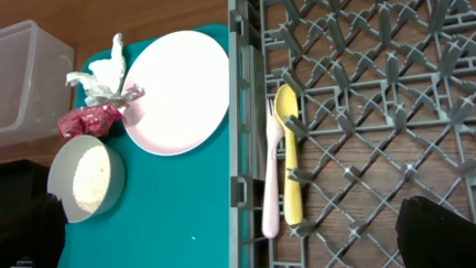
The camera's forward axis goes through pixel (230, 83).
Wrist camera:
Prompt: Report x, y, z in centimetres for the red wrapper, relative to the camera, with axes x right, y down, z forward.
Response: [-19.7, 5.2, 50.4]

